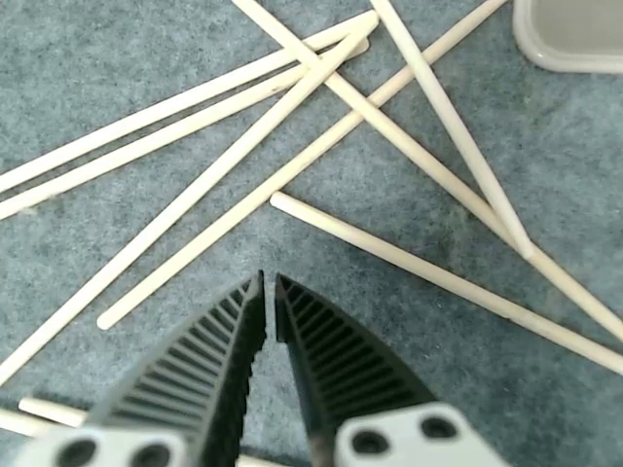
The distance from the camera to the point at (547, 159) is 16 cm.
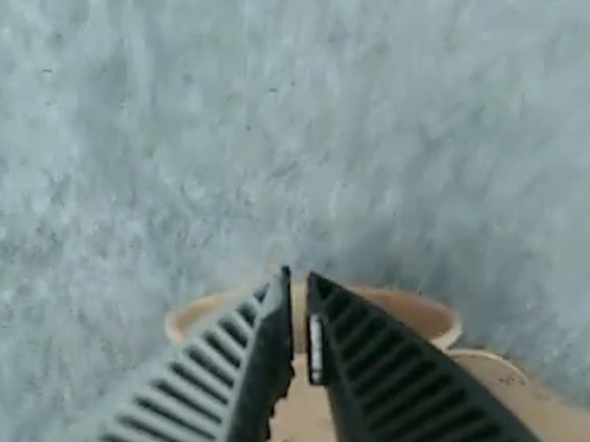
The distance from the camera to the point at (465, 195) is 24 cm.
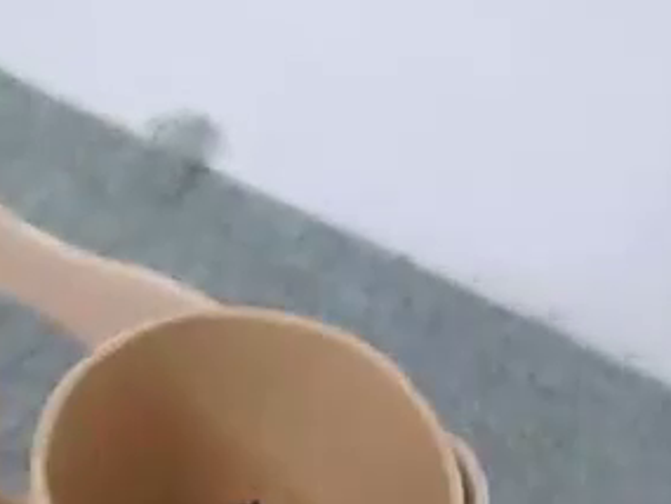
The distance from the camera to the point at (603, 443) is 44 cm.
